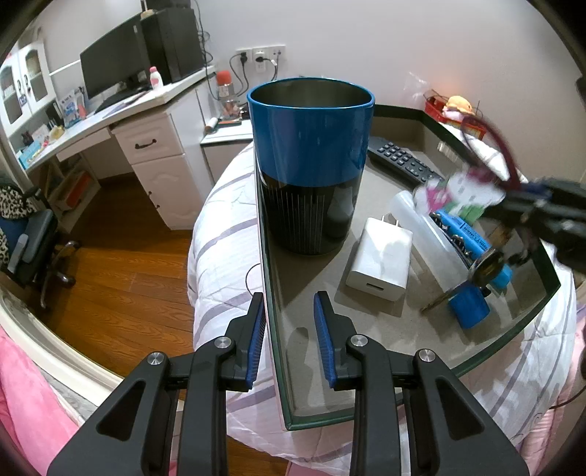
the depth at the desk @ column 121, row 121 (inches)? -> Roughly 23.8 in
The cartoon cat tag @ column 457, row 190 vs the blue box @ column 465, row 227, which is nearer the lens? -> The cartoon cat tag
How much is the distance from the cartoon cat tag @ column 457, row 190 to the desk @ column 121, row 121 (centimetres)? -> Roughly 99.4 cm
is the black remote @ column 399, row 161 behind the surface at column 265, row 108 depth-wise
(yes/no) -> Yes
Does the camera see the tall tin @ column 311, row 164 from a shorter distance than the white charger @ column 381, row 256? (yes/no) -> Yes
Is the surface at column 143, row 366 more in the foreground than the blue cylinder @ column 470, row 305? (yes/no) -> Yes
